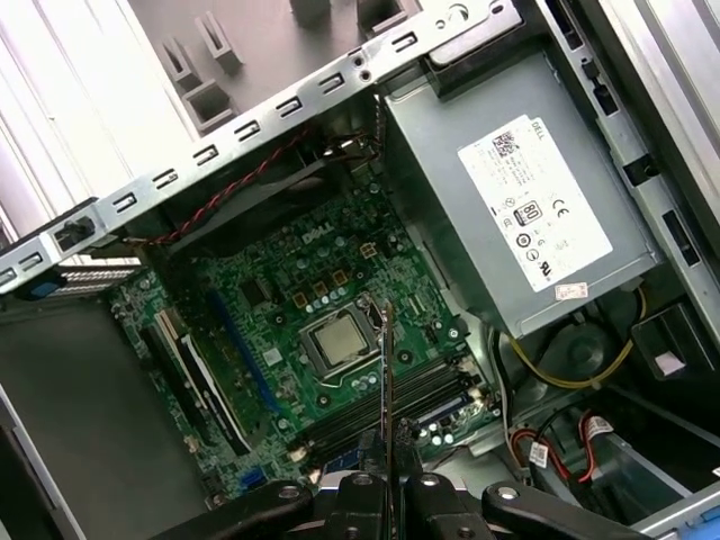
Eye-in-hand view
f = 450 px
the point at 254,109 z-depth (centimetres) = 20.1
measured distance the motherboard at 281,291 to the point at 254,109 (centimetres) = 18.3
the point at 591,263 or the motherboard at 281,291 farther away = motherboard at 281,291
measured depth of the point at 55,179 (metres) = 0.378
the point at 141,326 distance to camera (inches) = 14.5
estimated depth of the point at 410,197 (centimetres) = 30.9
